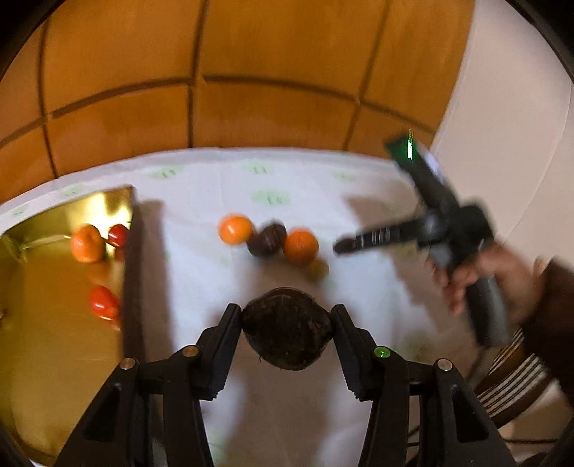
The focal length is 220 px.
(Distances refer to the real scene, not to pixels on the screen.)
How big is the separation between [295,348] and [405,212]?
403 millimetres

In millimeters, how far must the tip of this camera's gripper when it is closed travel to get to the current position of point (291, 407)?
86

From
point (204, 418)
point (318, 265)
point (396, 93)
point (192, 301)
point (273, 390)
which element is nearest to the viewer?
point (204, 418)

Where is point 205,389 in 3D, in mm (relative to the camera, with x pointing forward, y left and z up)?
(60, 27, -47)

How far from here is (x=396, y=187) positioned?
47.4 centimetres

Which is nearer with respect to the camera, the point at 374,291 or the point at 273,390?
the point at 273,390

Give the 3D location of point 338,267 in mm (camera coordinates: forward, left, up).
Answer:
(253, -62, -20)

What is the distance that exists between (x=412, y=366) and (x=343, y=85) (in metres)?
0.558

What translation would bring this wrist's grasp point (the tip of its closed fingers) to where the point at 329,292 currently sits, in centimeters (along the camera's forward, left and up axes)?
(9.4, -4.7, -1.0)

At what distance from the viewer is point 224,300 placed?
0.637 ft

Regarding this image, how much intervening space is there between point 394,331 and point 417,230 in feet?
0.379

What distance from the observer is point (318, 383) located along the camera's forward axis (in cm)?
15.5

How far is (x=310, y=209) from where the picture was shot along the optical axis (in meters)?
0.327

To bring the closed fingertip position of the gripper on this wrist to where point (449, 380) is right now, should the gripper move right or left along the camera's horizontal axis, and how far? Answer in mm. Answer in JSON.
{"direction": "right", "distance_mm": 58}

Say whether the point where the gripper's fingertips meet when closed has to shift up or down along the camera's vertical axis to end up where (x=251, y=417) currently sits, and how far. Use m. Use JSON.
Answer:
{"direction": "down", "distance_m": 0.088}

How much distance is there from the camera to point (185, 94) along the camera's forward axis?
12.80 inches

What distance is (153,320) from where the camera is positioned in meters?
0.161

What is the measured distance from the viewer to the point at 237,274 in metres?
0.217

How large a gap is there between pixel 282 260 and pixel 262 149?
1.039 feet

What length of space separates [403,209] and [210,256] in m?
0.378

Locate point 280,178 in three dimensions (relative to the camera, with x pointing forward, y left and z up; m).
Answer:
(0.376, 0.008, 0.127)

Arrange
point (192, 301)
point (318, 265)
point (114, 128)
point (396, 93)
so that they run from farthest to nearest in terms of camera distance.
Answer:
point (396, 93) → point (114, 128) → point (318, 265) → point (192, 301)

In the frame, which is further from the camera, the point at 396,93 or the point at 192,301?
the point at 396,93

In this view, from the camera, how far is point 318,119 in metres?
0.462

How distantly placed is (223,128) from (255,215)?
265 millimetres

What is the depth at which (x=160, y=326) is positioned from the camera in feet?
0.526

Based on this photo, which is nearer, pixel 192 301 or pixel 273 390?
pixel 273 390
